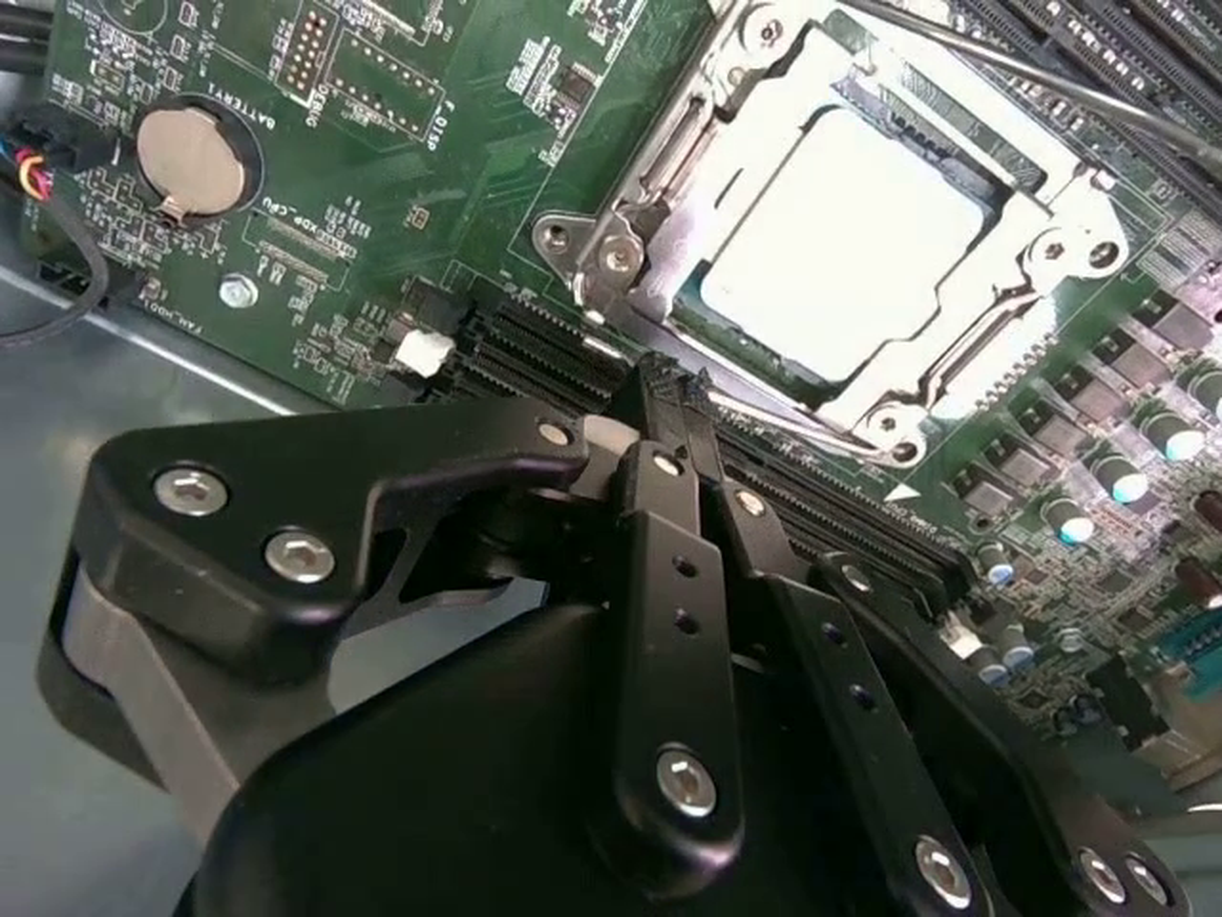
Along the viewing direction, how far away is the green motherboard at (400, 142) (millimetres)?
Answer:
Roughly 144 mm from the viewpoint.
